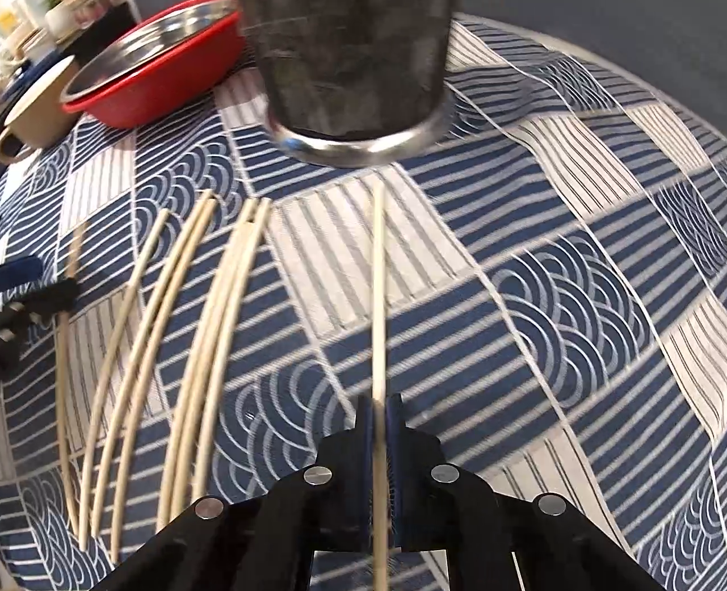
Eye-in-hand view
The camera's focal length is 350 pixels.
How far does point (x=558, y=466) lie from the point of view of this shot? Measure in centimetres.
11.1 cm
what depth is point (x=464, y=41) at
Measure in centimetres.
23.1 cm
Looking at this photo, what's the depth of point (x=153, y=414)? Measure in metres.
0.128 m
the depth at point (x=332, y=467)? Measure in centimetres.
8.2 cm
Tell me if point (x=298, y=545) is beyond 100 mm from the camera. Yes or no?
no
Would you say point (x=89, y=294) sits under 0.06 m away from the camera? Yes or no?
no
